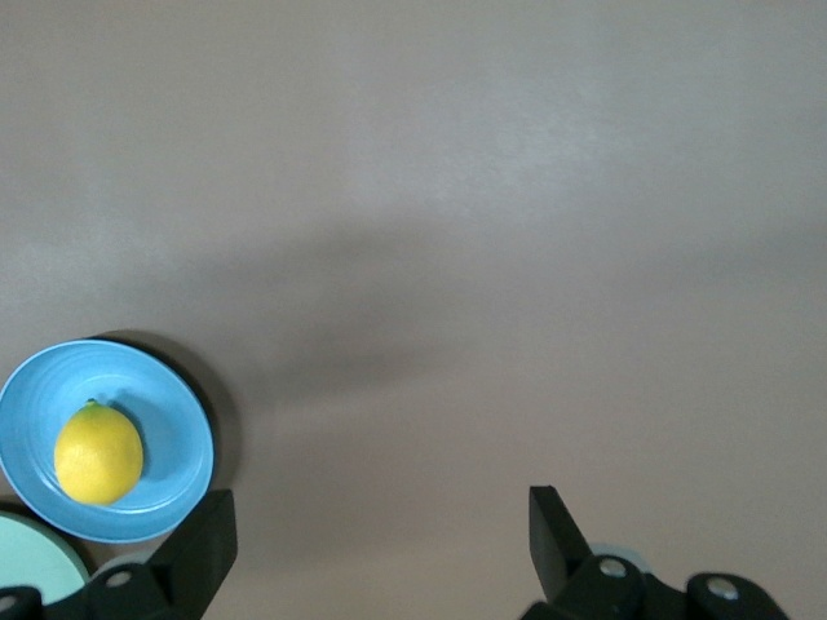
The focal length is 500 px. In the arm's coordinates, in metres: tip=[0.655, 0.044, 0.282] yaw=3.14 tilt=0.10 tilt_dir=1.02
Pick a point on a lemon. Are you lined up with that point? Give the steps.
Lemon: pixel (98, 451)
Spot straight below the gripper: (417, 316)
Gap right in the picture ≈ -0.263 m
Gap up in the picture ≈ -0.099 m
Picture right, in the arm's axes = (cos(yaw), sin(yaw)) = (cos(3.14), sin(3.14)) = (-1.000, 0.002)
Picture up, in the arm's axes = (-sin(yaw), cos(yaw)) = (-0.002, -1.000)
Move = gap right × picture right + gap up × picture up = -0.263 × (-1.000, 0.002) + (-0.099) × (-0.002, -1.000) = (0.263, 0.098) m
Target = tip + move = (0.655, 0.044) + (0.263, 0.098) = (0.918, 0.142) m
Length of the move = √(0.263² + 0.098²) = 0.281 m
Lined up (within 0.02 m)? 0.281 ≥ 0.02, so no
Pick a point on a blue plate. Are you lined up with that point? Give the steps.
Blue plate: pixel (70, 373)
Spot straight below the gripper: (417, 316)
Gap right in the picture ≈ -0.314 m
Gap up in the picture ≈ -0.048 m
Picture right, in the arm's axes = (cos(yaw), sin(yaw)) = (cos(3.14), sin(3.14)) = (-1.000, 0.002)
Picture up, in the arm's axes = (-sin(yaw), cos(yaw)) = (-0.002, -1.000)
Move = gap right × picture right + gap up × picture up = -0.314 × (-1.000, 0.002) + (-0.048) × (-0.002, -1.000) = (0.314, 0.047) m
Target = tip + move = (0.655, 0.044) + (0.314, 0.047) = (0.969, 0.091) m
Length of the move = √(0.314² + 0.047²) = 0.317 m
Lined up (within 0.02 m)? 0.317 ≥ 0.02, so no
